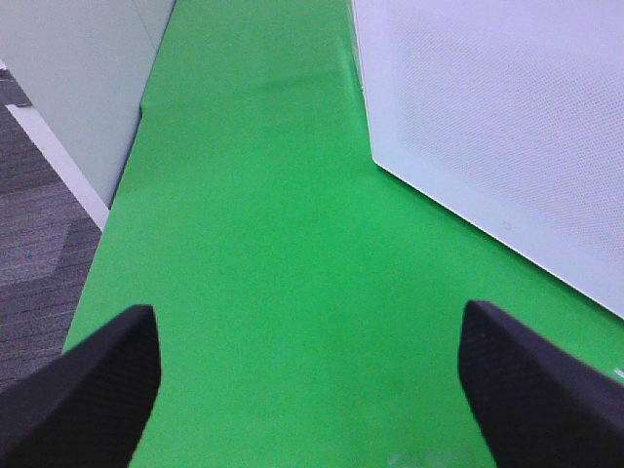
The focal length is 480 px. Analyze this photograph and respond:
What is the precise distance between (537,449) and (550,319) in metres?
0.348

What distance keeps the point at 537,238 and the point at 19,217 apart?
220.8 cm

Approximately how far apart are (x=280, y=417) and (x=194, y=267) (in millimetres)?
201

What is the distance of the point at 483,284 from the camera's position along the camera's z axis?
0.433 m

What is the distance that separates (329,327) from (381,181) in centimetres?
19.8

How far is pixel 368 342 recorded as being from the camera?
16.39 inches

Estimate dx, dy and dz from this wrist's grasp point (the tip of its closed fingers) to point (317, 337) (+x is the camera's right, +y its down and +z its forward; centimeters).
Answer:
(0.7, 8.0, 31.0)

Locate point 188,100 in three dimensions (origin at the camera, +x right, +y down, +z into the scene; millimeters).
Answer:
(-200, -185, 797)

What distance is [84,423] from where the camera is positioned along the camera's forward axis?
0.275 ft

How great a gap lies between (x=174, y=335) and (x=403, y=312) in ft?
0.718

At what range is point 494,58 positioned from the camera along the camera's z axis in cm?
33.8

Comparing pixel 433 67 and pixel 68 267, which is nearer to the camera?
pixel 433 67

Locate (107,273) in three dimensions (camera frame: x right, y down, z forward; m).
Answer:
(-0.228, 0.068, 0.546)

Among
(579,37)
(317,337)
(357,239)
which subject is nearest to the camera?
(579,37)

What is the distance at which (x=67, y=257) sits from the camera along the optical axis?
1822 millimetres

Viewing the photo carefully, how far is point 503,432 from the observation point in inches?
3.95

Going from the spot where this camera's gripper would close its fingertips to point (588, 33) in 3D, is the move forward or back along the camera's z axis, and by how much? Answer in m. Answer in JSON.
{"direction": "forward", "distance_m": 0.153}

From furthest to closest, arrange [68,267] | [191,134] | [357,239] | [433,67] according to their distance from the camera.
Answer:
1. [68,267]
2. [191,134]
3. [357,239]
4. [433,67]

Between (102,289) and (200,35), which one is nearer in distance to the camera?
(102,289)

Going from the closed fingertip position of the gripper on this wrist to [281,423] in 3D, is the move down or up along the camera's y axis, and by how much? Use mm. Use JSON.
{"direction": "down", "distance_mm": 135}

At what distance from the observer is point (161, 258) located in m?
0.545

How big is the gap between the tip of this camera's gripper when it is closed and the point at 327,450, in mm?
281

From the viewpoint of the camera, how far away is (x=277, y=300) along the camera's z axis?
18.45 inches

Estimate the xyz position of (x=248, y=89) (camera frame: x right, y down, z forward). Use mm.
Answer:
(-100, -201, 783)

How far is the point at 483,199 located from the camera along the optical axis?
1.432 ft

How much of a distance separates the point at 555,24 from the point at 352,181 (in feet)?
1.007

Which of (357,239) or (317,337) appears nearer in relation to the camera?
(317,337)
